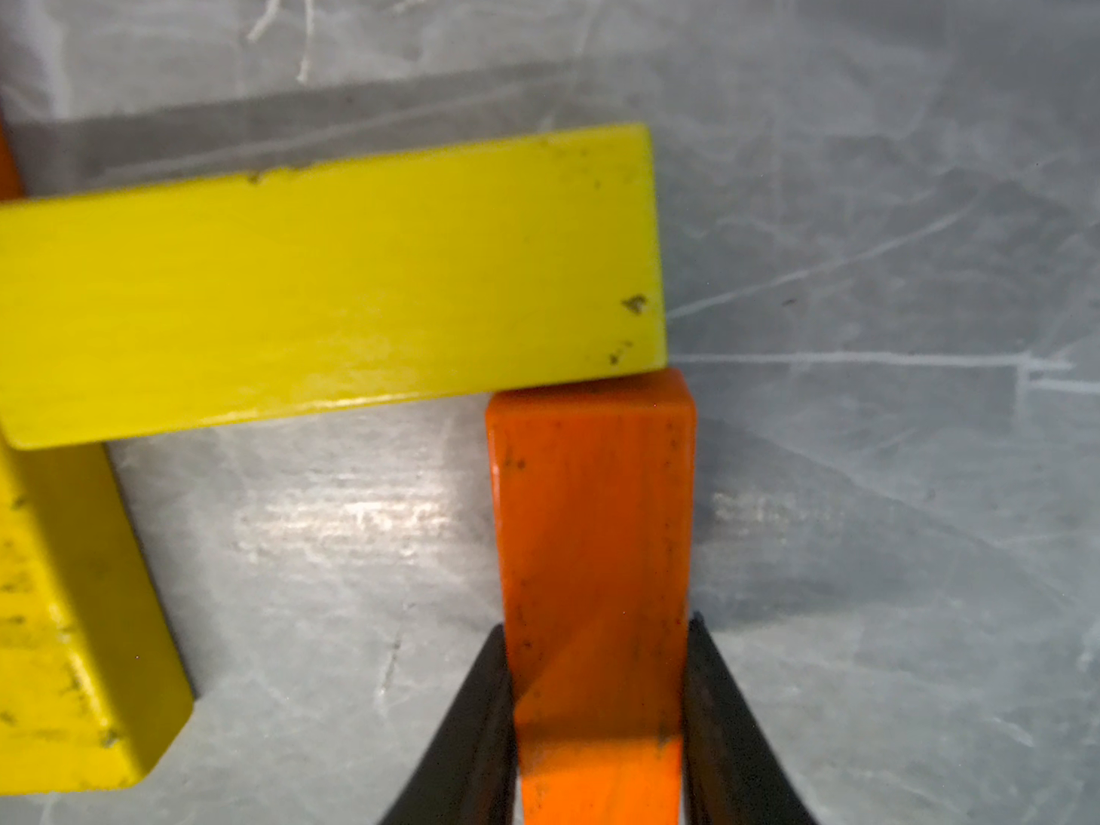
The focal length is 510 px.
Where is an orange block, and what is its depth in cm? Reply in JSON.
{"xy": [589, 446], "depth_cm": 7.0}
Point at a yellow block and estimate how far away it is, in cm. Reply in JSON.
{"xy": [459, 270], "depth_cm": 6.5}
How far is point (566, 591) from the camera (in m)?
0.077
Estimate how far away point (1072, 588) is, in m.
0.102
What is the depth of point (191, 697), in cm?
10.2
